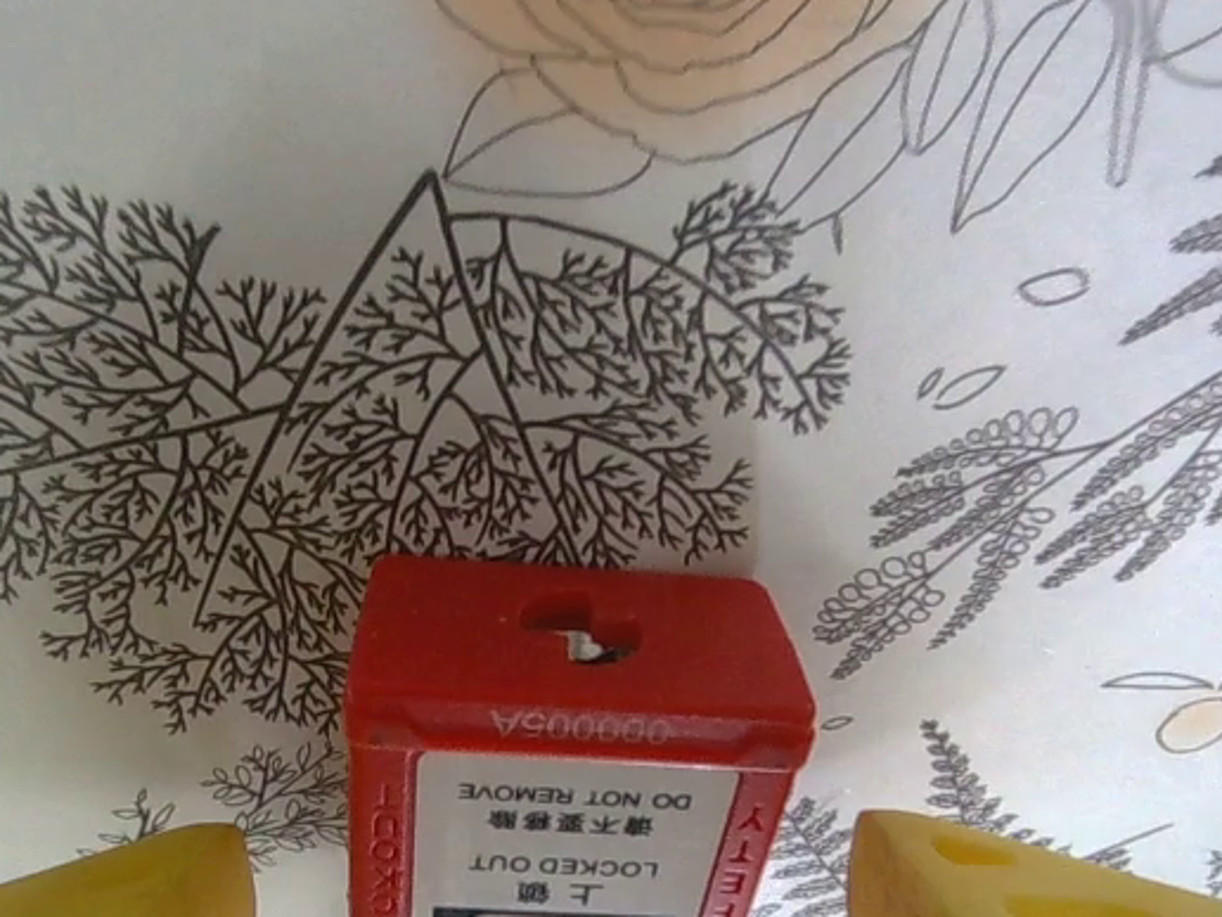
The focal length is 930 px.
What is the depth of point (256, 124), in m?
0.069
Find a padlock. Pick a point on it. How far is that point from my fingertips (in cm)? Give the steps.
Where the fingertips would meet: pixel (544, 863), depth ≈ 9.4 cm
Padlock: pixel (579, 742), depth ≈ 7.0 cm
Ahead = object depth − fingertip depth = 7.0 − 9.4 = -2.4 cm
Right of the fingertips ≈ 0.2 cm
Down from the fingertips ≈ -1.8 cm
Total distance = √(ahead² + right² + down²) = √((-2.4)² + 0.2² + (-1.8)²) = 3.0 cm
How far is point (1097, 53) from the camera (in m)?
0.068
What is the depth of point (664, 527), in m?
0.088
